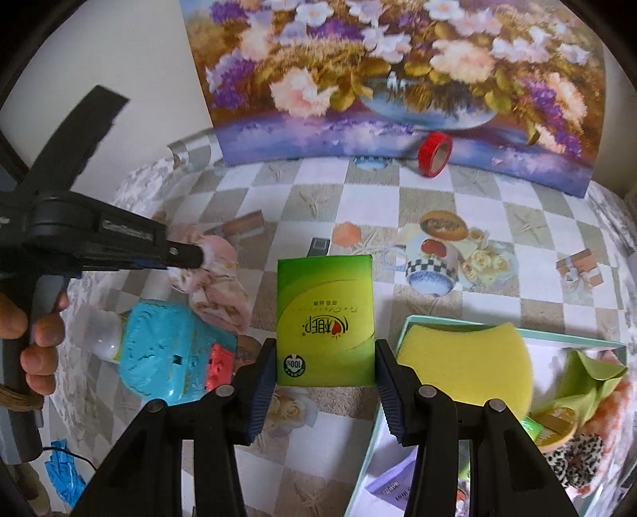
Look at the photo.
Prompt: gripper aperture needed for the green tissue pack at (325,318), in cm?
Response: 4.5

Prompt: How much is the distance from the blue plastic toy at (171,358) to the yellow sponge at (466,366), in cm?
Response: 19.7

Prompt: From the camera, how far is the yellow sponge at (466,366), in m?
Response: 0.131

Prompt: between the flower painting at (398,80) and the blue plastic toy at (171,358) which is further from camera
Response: flower painting

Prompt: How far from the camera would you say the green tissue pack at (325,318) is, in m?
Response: 0.110

